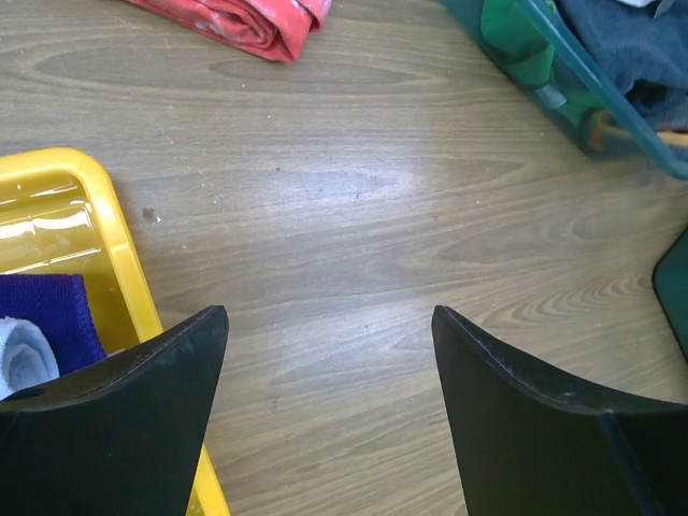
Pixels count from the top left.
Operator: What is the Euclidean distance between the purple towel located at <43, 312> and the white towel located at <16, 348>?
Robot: Approx. 0.022 m
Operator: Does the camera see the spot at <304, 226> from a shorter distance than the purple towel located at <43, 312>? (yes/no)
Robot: No
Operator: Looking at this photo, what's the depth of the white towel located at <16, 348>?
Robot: Approx. 0.172 m
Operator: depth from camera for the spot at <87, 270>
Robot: Approx. 0.246 m
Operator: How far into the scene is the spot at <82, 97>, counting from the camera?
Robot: Approx. 0.244 m
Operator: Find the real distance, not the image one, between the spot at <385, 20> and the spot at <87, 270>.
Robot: Approx. 0.273 m
